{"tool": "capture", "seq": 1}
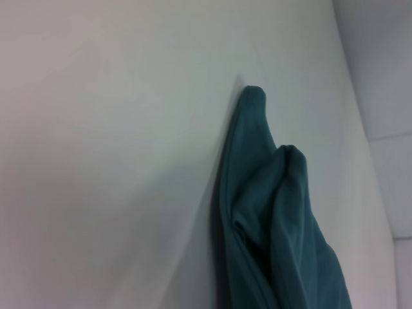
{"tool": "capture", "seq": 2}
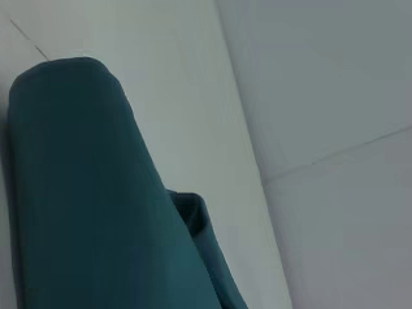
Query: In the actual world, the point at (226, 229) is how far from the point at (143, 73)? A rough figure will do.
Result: 18 cm
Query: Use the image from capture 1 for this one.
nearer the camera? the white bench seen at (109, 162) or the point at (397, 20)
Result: the white bench seen at (109, 162)
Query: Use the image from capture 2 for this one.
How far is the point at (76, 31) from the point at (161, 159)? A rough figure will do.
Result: 13 cm
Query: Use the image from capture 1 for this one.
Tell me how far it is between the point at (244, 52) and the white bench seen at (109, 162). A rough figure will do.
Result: 21 cm
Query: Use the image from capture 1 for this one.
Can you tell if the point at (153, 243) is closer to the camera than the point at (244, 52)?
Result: yes
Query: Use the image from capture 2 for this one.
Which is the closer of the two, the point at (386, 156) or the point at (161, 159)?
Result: the point at (161, 159)
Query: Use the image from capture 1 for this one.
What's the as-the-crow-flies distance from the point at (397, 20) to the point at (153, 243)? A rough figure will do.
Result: 85 cm
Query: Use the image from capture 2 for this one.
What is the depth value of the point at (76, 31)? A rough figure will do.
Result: 54 cm
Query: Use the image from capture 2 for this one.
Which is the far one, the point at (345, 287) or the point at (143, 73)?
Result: the point at (345, 287)
